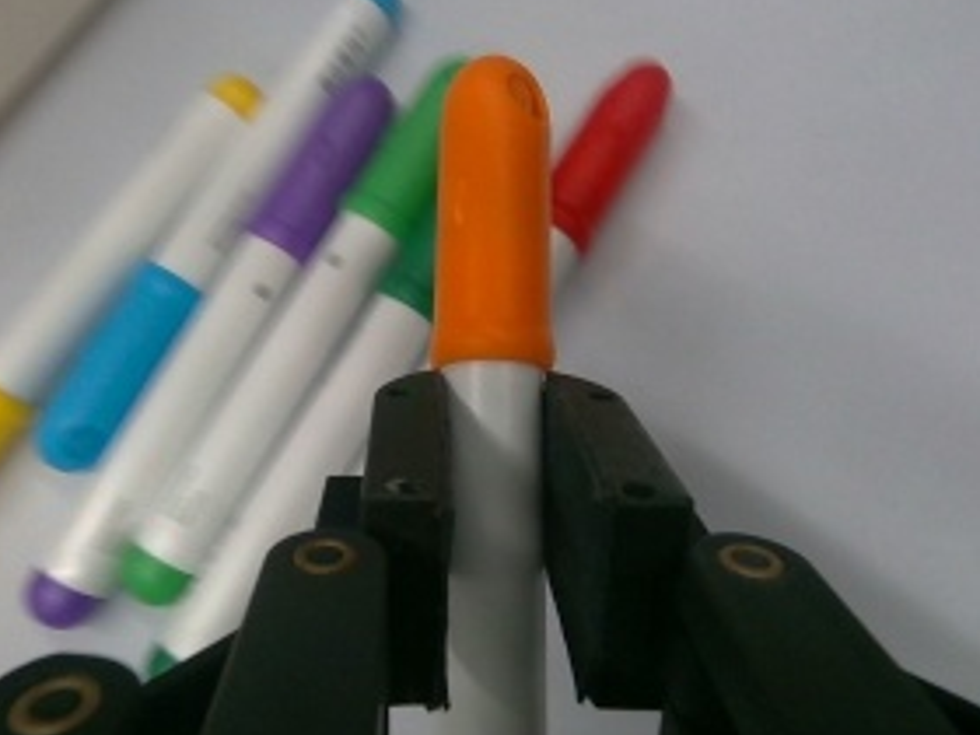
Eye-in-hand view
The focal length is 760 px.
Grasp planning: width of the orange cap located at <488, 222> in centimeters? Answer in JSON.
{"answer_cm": 1.6}
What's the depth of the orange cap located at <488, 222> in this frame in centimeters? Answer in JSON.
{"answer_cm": 10.5}
